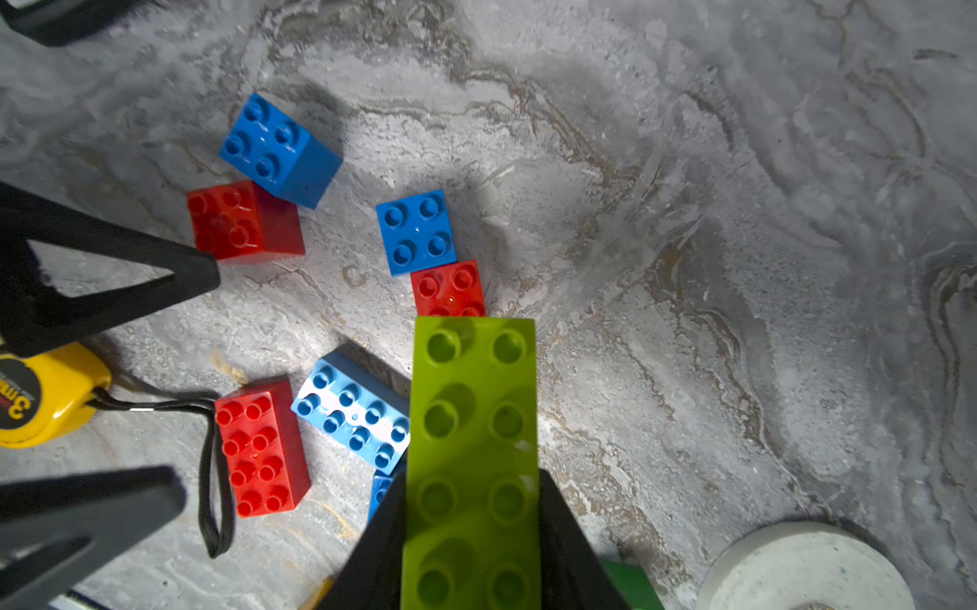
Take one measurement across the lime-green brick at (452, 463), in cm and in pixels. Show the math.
Real size ≈ 3.0 cm
Edges: (407, 463), (537, 463)
Size in pixels = 537 - 407 = 130 px
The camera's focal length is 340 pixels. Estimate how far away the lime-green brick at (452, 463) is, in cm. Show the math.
Depth = focal length × real size / size in pixels = 340 × 3.0 / 130 = 7.8 cm
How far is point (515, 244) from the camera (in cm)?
19.4
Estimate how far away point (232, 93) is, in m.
0.190
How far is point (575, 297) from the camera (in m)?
0.196
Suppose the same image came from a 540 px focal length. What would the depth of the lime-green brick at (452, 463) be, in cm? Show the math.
Depth = focal length × real size / size in pixels = 540 × 3.0 / 130 = 12.5 cm
